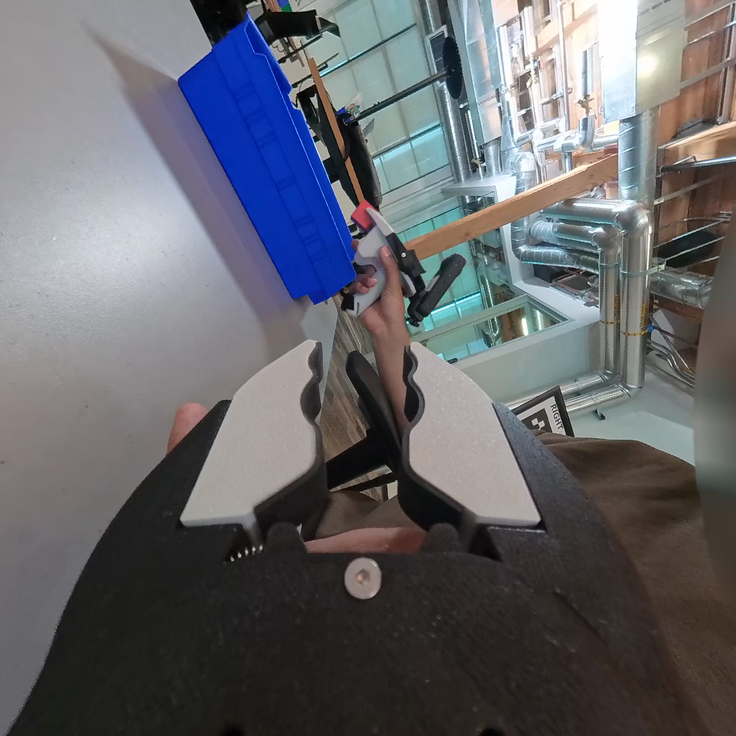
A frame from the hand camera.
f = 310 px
Measured from the camera, the point at (x=620, y=95) is 2.03 meters away.
The point at (x=684, y=127) lies at roughly 2.43 meters from the camera.
The camera is separated from the point at (x=182, y=13) by 0.43 meters.
Measured from the camera, the point at (x=453, y=81) is 2.65 meters away.
Between the point at (x=261, y=330) and the point at (x=295, y=463), the one more in the foreground is the point at (x=295, y=463).
Along the camera's viewing axis, the point at (x=535, y=381) is 3.31 meters out.
Measured point to point, the point at (x=295, y=463) and the point at (x=684, y=127) are 3.93 meters apart.
